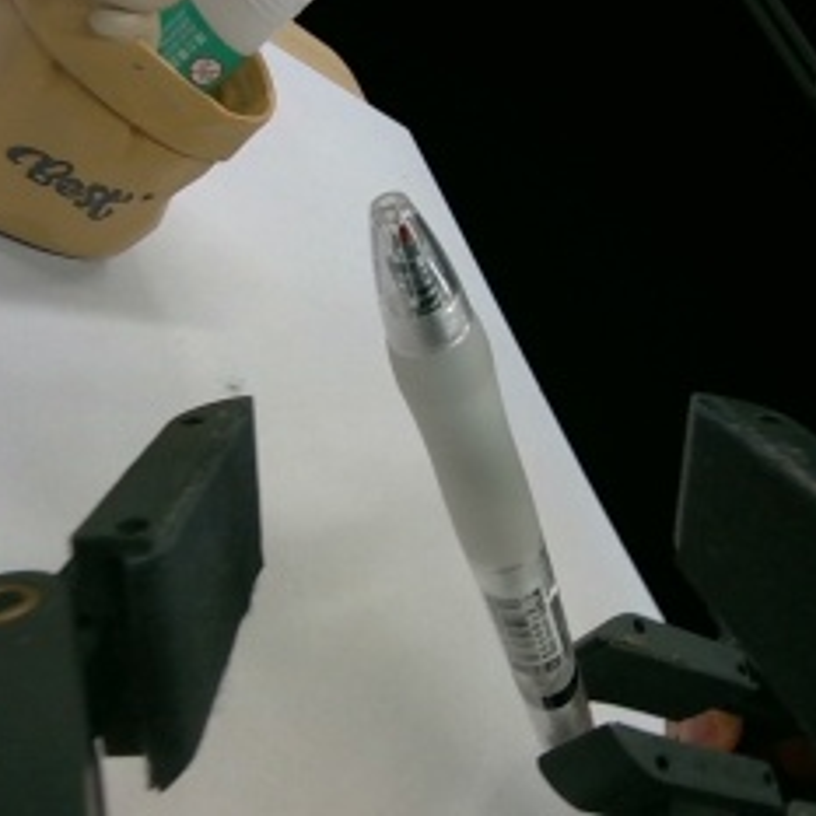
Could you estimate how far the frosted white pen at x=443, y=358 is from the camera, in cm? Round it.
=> It's about 8 centimeters away.
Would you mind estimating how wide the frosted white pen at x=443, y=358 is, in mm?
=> I'd estimate 10 millimeters.
